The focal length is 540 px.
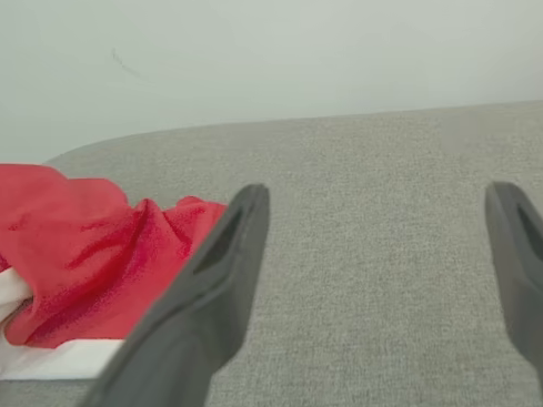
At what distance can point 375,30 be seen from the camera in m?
0.57

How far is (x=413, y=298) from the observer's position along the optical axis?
0.808 ft

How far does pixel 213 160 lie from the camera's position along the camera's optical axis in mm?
420

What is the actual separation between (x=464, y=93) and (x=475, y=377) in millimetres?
444

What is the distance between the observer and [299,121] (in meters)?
0.45

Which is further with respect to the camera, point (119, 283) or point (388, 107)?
point (388, 107)

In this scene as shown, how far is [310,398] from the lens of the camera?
0.22 meters

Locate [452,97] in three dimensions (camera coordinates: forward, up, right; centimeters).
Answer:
(58.5, 12.0, 20.6)

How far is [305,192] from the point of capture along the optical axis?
34.3cm

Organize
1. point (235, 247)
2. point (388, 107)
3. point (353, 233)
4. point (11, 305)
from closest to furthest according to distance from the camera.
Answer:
point (235, 247) < point (11, 305) < point (353, 233) < point (388, 107)

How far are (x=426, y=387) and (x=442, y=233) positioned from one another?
0.10 meters

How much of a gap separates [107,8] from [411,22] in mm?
325

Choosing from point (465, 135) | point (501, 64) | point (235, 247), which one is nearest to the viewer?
point (235, 247)

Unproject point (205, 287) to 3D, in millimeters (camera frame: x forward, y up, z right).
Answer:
(83, -12, -9)

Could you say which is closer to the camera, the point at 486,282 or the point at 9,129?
the point at 486,282

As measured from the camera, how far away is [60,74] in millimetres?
665

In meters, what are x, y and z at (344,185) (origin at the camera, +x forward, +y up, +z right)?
(0.340, 0.011, 0.048)

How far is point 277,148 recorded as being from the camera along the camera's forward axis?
1.360 feet

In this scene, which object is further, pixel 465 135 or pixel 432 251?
pixel 465 135

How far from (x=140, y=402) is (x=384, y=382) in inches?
6.58

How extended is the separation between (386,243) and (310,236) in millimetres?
44

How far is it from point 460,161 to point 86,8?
45.9cm

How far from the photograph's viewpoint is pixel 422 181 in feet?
1.07
